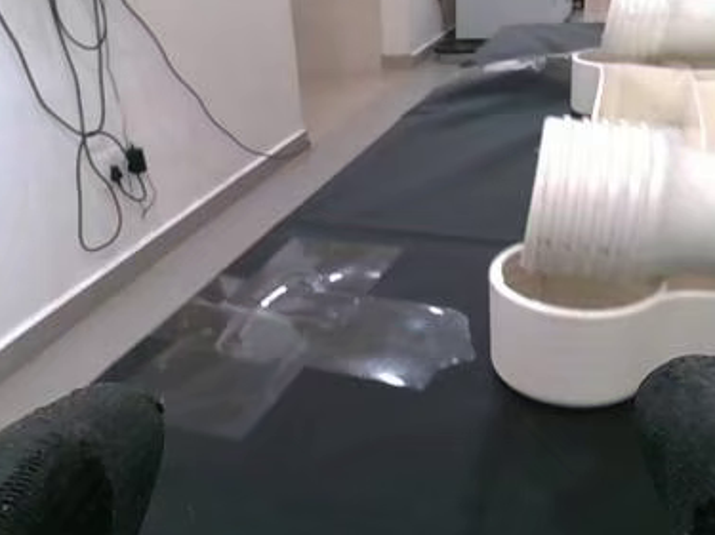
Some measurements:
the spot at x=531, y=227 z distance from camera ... 220 mm
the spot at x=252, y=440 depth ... 245 mm
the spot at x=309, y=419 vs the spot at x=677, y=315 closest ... The spot at x=677, y=315
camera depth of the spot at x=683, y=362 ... 96 mm
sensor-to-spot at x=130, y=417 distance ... 88 mm
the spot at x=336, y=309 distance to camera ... 320 mm
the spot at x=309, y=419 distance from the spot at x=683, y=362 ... 171 mm
